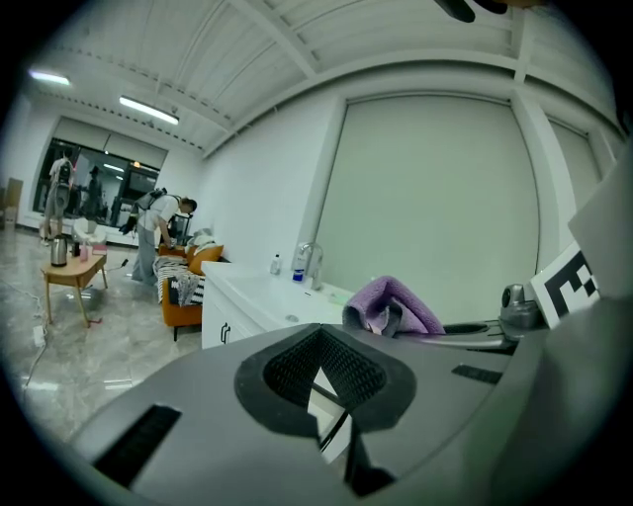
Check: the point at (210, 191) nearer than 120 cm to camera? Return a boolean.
false
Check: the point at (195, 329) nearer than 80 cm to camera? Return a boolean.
false
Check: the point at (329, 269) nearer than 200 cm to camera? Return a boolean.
true
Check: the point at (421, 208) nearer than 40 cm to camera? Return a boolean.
false
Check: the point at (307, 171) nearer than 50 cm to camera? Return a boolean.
false
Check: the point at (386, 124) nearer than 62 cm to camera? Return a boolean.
false
